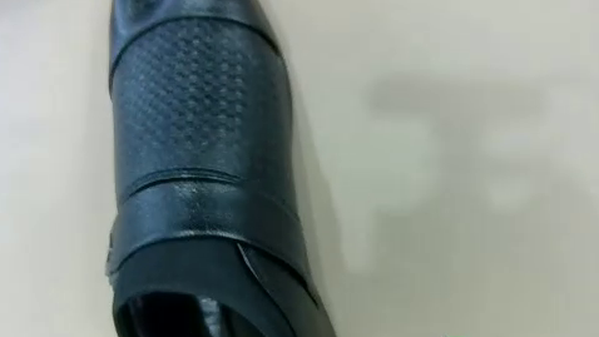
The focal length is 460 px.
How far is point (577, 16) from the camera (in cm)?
17.8
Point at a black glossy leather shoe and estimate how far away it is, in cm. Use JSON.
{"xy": [211, 269], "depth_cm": 14.4}
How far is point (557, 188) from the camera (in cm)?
19.8
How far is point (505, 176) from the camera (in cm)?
20.2
